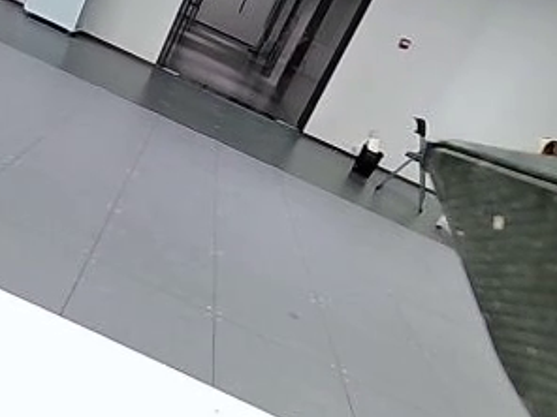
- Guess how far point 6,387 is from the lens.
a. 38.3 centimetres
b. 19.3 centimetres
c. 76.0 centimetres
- a.
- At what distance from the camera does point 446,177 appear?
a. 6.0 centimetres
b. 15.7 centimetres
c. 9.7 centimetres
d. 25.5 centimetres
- c.
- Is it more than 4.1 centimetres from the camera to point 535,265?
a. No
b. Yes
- b.
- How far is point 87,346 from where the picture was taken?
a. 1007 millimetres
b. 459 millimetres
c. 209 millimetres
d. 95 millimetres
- b.
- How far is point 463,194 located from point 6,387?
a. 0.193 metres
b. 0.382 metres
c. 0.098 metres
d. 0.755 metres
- b.
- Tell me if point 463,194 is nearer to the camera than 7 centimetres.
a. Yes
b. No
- b.
